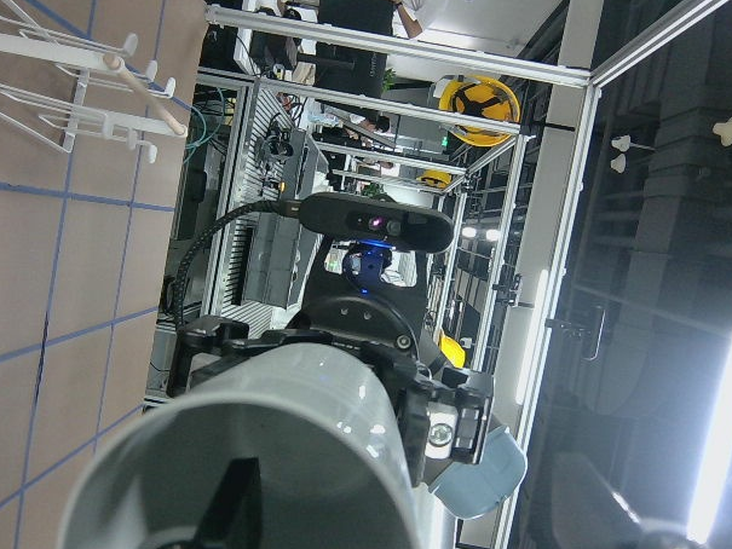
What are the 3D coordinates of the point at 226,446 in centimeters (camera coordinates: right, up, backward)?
(-4.3, -5.3, -17.4)

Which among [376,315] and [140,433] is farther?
[376,315]

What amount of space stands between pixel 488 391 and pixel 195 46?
128.5 cm

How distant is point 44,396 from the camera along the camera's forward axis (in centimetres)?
92.1

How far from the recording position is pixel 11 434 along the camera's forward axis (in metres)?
0.85

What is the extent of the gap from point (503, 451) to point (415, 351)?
0.654 feet

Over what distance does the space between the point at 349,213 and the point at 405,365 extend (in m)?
0.12

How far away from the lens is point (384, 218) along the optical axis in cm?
31.5

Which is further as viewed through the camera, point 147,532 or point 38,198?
point 38,198

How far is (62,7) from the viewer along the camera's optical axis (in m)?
0.80

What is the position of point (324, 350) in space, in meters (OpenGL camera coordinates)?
(-0.013, -0.024, -0.178)

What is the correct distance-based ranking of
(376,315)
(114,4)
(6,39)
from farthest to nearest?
(114,4) > (6,39) > (376,315)

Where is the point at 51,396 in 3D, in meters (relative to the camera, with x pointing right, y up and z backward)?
(-0.523, -0.202, -0.942)

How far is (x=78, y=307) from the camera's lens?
98.0 centimetres

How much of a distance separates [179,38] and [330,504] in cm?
123.0

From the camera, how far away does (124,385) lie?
1.23 meters

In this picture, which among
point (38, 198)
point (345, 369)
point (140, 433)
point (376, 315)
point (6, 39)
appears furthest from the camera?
point (38, 198)

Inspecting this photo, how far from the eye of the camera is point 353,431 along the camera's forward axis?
119mm

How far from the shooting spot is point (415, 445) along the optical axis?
0.18 m

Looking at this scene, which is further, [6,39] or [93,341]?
[93,341]

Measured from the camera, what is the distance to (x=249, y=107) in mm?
1971

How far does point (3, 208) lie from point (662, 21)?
1108 mm

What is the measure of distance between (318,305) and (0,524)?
0.87 metres
